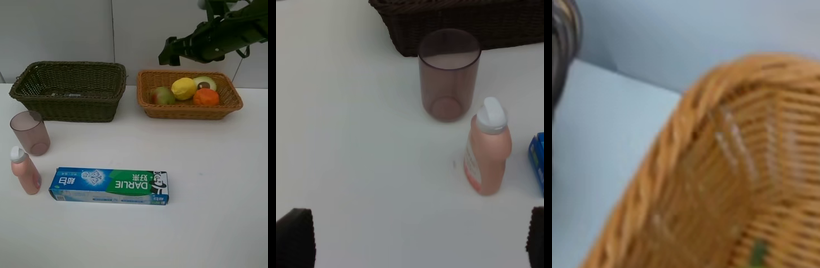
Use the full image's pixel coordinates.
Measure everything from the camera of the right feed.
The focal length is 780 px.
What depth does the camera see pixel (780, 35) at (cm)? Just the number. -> 30.4
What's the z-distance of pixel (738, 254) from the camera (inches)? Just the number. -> 12.8
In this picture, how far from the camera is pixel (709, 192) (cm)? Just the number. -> 30.8
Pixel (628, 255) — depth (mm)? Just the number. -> 273
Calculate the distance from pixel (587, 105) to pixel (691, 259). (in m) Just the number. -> 0.112
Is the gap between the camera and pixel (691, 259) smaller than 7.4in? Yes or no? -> No
